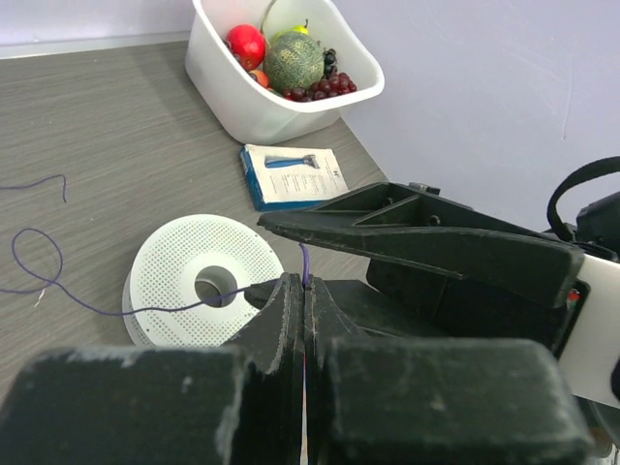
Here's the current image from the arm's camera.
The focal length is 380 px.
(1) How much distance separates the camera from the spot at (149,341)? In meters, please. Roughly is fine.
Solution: 0.41 m
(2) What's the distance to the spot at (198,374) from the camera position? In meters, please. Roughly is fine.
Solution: 0.03 m
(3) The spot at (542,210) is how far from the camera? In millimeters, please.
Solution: 734 mm
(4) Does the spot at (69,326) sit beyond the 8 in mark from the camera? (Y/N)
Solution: Y
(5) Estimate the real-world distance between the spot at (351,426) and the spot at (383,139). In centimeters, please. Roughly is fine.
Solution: 90 cm
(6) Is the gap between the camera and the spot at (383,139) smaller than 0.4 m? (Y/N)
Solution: N
